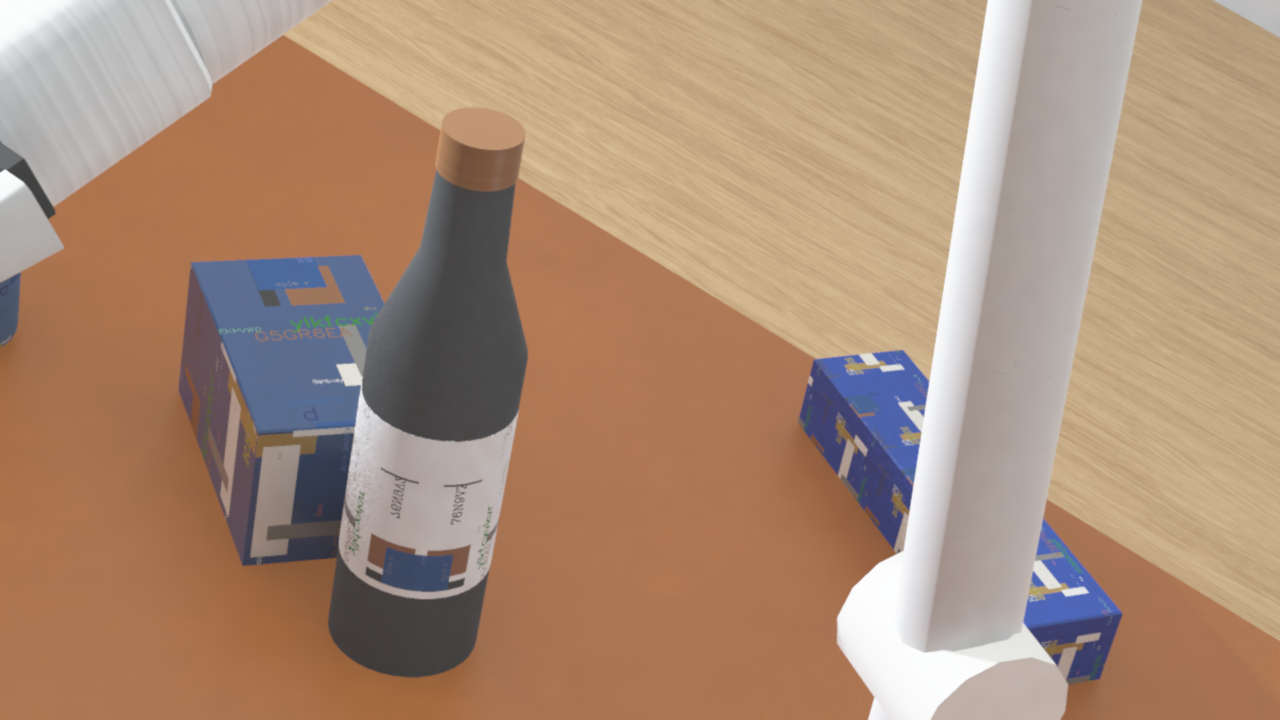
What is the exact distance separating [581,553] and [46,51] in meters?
0.527

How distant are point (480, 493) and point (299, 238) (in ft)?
1.082

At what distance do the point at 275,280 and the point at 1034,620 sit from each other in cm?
34.9

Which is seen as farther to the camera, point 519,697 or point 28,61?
point 519,697

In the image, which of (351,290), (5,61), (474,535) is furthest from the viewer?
(351,290)

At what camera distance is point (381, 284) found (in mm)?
1287

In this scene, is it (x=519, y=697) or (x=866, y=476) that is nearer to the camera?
(x=519, y=697)

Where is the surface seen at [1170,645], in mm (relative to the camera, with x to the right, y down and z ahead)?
(228, 123, 1159)

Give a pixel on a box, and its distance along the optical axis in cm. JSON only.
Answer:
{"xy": [278, 394], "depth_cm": 108.0}

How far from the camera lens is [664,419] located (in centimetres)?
123.5

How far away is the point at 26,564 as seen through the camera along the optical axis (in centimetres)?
107.2

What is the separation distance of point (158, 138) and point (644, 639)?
0.425 m

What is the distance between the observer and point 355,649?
3.462 ft

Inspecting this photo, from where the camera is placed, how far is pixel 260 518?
1082mm

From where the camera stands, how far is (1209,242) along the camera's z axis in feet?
10.232

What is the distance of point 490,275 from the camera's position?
3.196 ft

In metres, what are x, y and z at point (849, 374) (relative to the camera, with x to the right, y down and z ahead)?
(0.095, 0.007, 1.224)

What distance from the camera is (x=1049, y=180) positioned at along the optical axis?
798 mm
